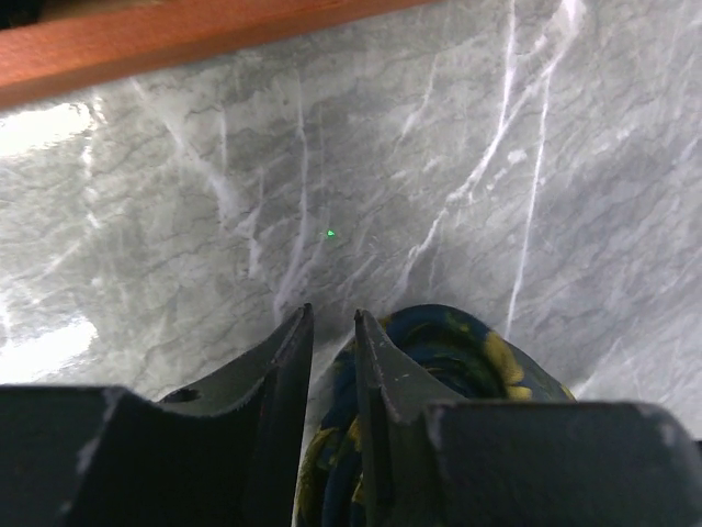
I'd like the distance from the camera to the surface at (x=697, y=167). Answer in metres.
0.211 metres
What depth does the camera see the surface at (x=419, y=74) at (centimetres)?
14.0 centimetres
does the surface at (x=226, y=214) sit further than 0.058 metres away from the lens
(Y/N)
Y
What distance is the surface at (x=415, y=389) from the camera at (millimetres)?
80 millimetres
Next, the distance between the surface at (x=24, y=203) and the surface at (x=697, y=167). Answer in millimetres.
278 millimetres
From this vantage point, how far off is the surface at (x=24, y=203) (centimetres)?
11.0 centimetres
